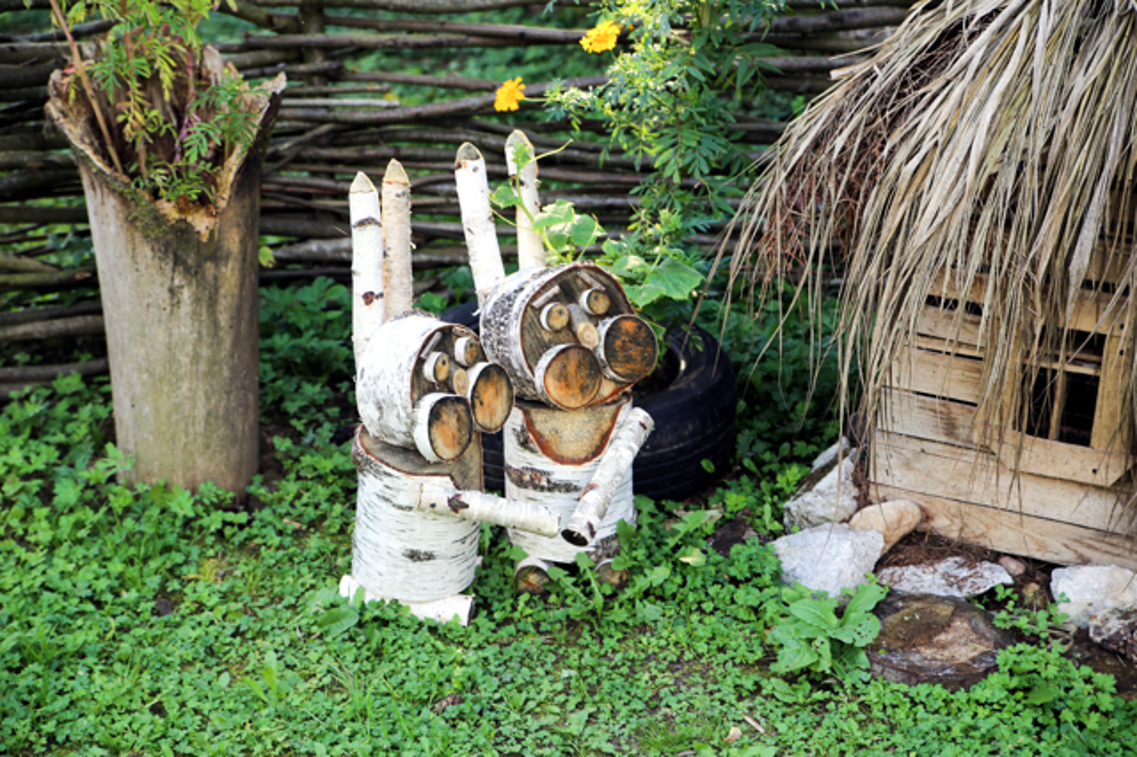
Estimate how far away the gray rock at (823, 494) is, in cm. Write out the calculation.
Edges: (783, 523), (854, 467)
True size ≈ 27.8 cm
Size in pixels = √((854 - 783)² + (523 - 467)²) = 90 px
Focal length ≈ 990 px
Depth = focal length · true size / size in pixels = 990 · 27.8 / 90 = 305.8 cm
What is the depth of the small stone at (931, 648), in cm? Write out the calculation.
Edges: (880, 621), (1013, 641)
True size ≈ 35.2 cm
Size in pixels = √((1013 - 880)² + (641 - 621)²) = 134 px
Depth = focal length · true size / size in pixels = 990 · 35.2 / 134 = 260.1 cm
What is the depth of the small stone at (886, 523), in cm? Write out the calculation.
Edges: (849, 525), (923, 512)
True size ≈ 22.0 cm
Size in pixels = √((923 - 849)² + (525 - 512)²) = 75 px
Depth = focal length · true size / size in pixels = 990 · 22.0 / 75 = 290.4 cm
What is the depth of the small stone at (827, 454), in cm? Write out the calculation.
Edges: (810, 470), (848, 440)
True size ≈ 15.9 cm
Size in pixels = √((848 - 810)² + (470 - 440)²) = 48 px
Depth = focal length · true size / size in pixels = 990 · 15.9 / 48 = 327.9 cm
